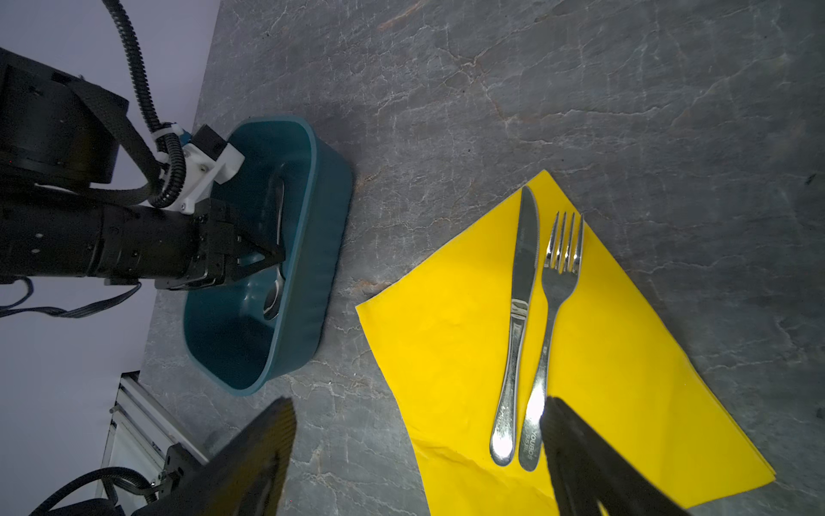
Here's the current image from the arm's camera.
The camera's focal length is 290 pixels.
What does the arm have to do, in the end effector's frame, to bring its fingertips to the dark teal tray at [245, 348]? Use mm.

197 to the left, then 162 down, then 192 forward

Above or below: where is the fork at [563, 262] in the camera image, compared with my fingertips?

Above

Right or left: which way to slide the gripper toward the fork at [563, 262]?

right

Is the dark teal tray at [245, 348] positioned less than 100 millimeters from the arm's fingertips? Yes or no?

No

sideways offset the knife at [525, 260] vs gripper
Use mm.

83 to the right

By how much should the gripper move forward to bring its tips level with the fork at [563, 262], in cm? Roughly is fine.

11

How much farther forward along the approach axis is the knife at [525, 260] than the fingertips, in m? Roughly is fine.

0.13

